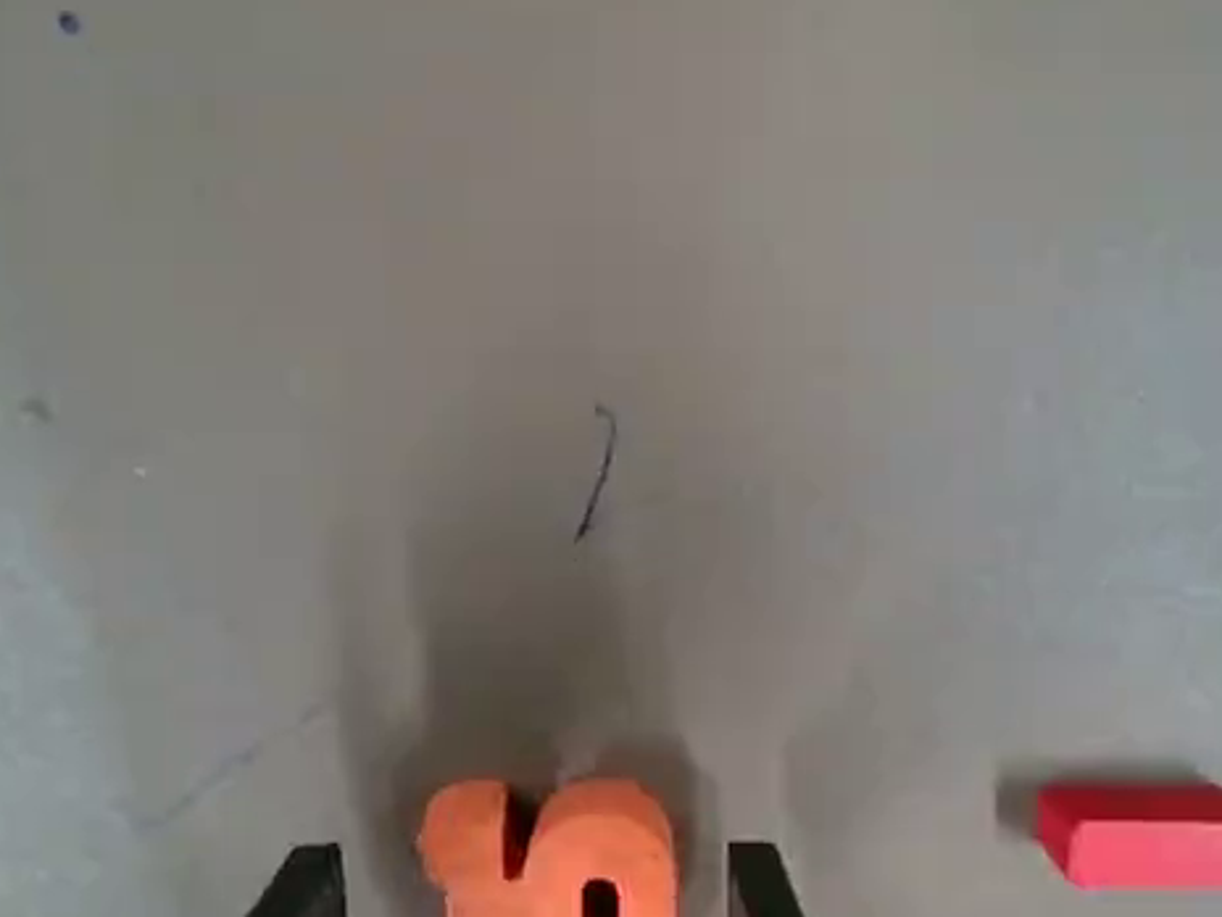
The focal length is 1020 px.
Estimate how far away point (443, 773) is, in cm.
16.7
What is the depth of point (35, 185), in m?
0.15
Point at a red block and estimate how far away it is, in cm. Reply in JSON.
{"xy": [1112, 833], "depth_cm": 15.6}
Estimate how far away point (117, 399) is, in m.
0.15
